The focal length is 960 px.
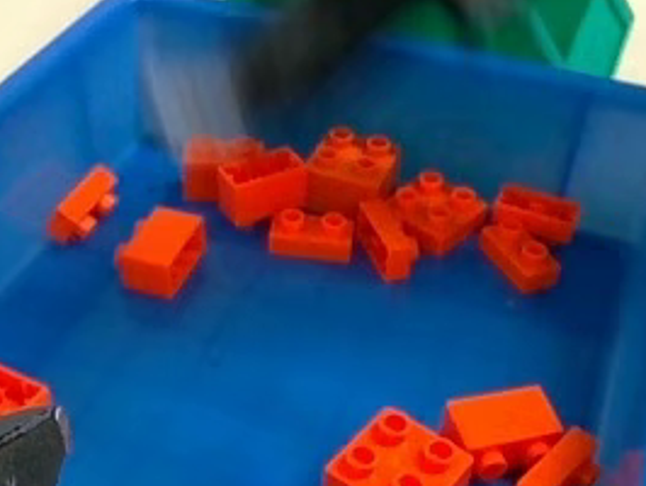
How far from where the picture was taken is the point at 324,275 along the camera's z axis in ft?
1.139

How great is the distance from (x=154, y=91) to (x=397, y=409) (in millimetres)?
181

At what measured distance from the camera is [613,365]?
0.308m

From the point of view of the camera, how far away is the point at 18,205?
335 mm

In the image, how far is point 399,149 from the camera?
0.385m

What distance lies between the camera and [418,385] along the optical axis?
0.306m

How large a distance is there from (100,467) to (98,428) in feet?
0.051

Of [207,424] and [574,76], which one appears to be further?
[574,76]

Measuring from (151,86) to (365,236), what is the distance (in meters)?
0.114

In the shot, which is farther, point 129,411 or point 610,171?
point 610,171

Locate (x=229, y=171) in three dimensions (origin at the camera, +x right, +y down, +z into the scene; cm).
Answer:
(-3.5, -2.6, 36.3)

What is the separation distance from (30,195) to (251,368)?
4.04 inches

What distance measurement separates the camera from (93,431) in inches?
11.16

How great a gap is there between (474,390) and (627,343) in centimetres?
5.0

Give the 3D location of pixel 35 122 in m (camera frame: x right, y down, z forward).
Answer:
(-0.099, -0.041, 0.338)

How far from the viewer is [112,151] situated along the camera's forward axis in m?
0.391

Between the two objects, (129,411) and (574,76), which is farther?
(574,76)

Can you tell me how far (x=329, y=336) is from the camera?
0.323 meters

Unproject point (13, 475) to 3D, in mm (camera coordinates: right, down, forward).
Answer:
(-28, 21, 85)

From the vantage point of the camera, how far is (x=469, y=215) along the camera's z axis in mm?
368
